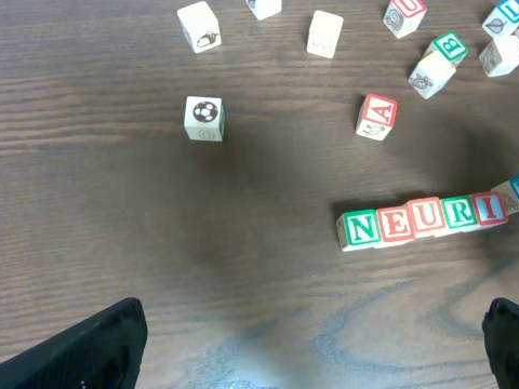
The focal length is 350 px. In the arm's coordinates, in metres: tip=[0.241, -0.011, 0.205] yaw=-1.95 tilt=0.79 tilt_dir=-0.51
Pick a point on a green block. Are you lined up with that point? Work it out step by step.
Green block: at (458, 214)
Going straight down, the gripper lands at: (278, 315)
Offset right in the image ≈ 0.154 m
Offset up in the image ≈ 0.086 m
Image right, in the arm's axes = (cos(yaw), sin(yaw)) = (cos(-1.95), sin(-1.95)) = (-0.370, -0.929)
Image up, in the arm's axes = (-sin(yaw), cos(yaw)) = (0.929, -0.370)
Move = offset right × image right + offset up × image up = 0.154 × (-0.370, -0.929) + 0.086 × (0.929, -0.370) = (0.023, -0.175) m
New position = tip + move = (0.241, -0.011) + (0.023, -0.175) = (0.264, -0.186) m
Distance to move = √(0.023² + (-0.175)²) = 0.177 m
Lined up (within 0.02 m)? 0.177 ≥ 0.02, so no
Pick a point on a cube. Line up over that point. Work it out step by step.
Cube: at (204, 113)
Going straight down, the gripper lands at: (278, 315)
Offset right in the image ≈ -0.072 m
Offset up in the image ≈ 0.168 m
Image right, in the arm's axes = (cos(yaw), sin(yaw)) = (cos(-1.95), sin(-1.95)) = (-0.370, -0.929)
Image up, in the arm's axes = (-sin(yaw), cos(yaw)) = (0.929, -0.370)
Move = offset right × image right + offset up × image up = -0.072 × (-0.370, -0.929) + 0.168 × (0.929, -0.370) = (0.183, 0.005) m
New position = tip + move = (0.241, -0.011) + (0.183, 0.005) = (0.424, -0.006) m
Distance to move = √(0.183² + 0.005²) = 0.183 m
Lined up before moving (within 0.02 m)? 0.183 ≥ 0.02, so no
